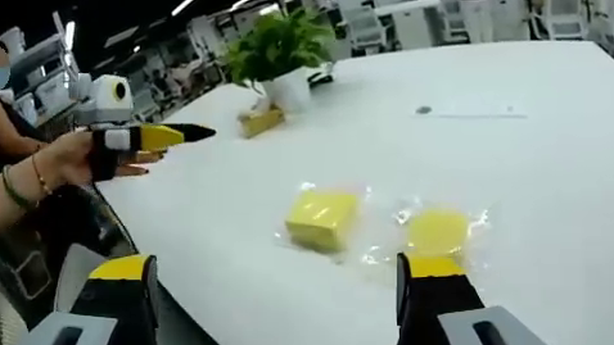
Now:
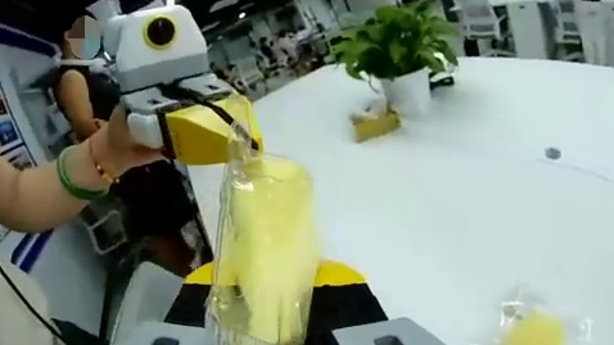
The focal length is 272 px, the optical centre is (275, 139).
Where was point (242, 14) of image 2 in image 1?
[136, 48]
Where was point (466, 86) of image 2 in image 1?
[344, 79]
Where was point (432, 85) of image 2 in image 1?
[312, 83]
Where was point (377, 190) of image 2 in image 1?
[267, 167]
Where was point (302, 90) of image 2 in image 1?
[194, 107]
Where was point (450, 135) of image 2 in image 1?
[328, 117]
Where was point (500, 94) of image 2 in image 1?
[375, 80]
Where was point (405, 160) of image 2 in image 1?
[290, 142]
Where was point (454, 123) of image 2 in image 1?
[332, 108]
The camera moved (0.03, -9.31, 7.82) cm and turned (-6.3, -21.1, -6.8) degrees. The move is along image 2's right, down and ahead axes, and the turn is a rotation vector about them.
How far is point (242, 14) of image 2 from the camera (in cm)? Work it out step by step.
In image 1: (136, 48)
Lens distortion: too large to triangulate
Depth by eye ≈ 526.0 cm
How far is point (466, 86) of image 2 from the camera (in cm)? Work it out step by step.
In image 1: (344, 79)
Lens distortion: too large to triangulate
Depth by eye ≈ 70.6 cm
